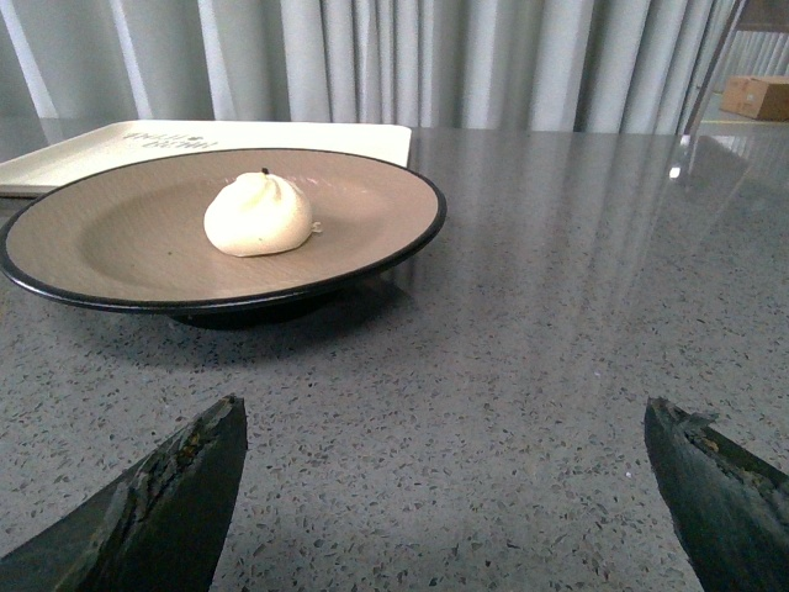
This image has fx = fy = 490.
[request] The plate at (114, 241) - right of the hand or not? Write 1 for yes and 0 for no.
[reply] 0
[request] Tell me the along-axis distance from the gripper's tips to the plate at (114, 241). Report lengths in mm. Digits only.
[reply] 173
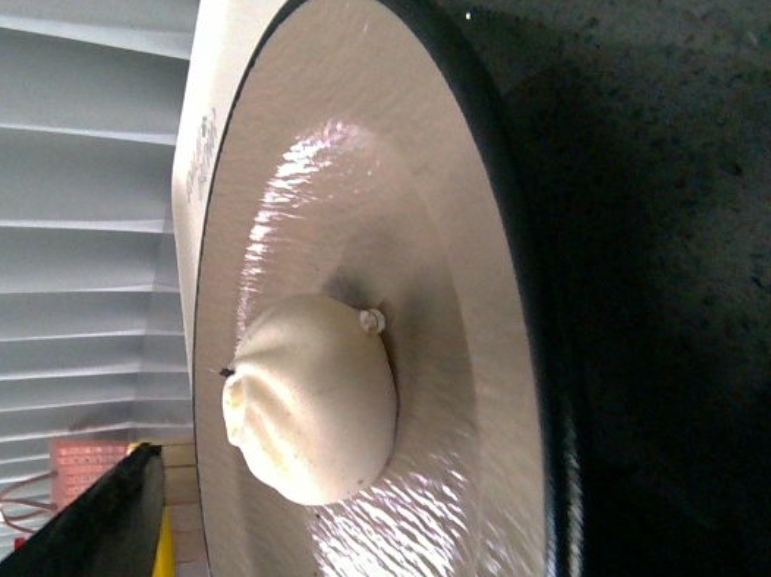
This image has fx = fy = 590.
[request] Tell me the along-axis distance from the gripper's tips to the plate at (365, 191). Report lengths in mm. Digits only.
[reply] 78
